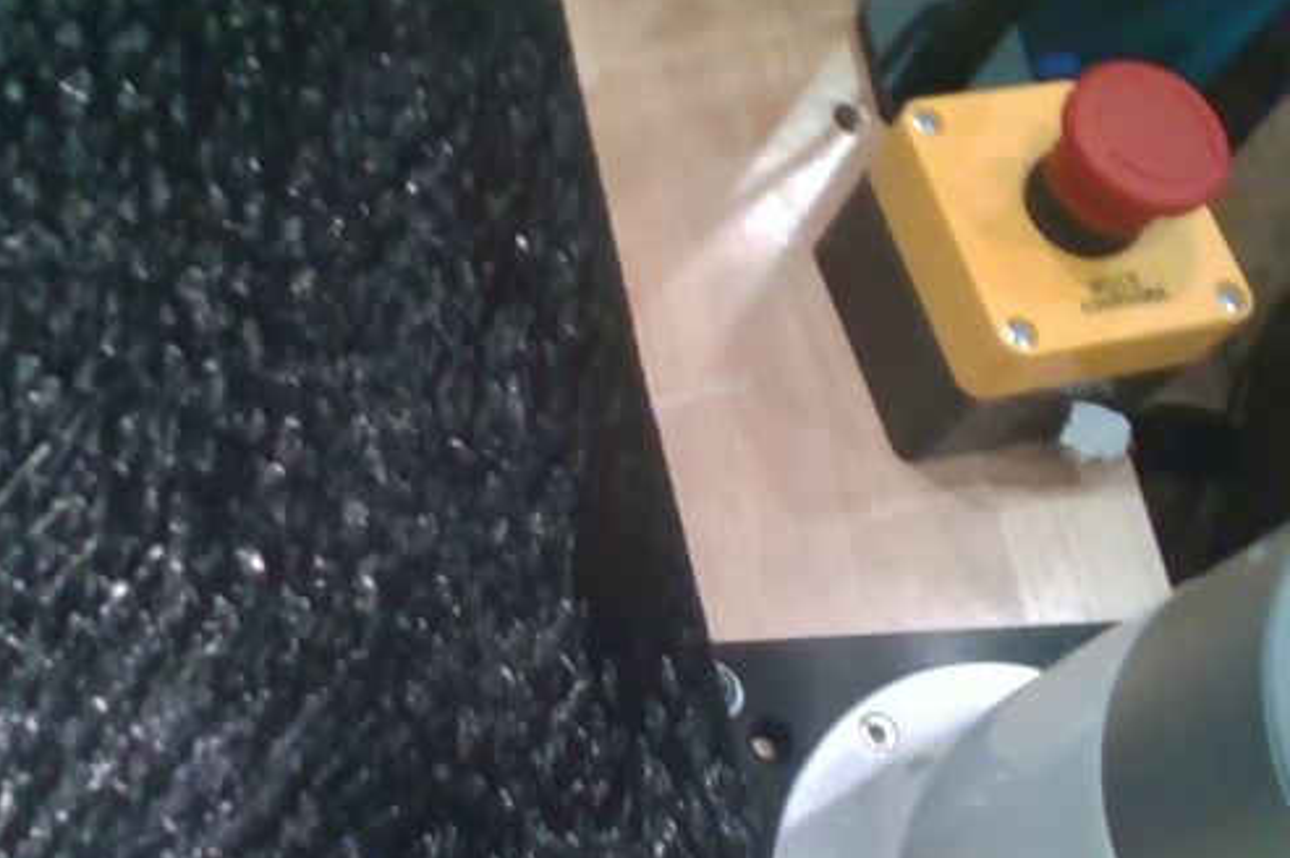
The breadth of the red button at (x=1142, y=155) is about 3.6 cm.
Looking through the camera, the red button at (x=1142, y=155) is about 34.3 cm away.
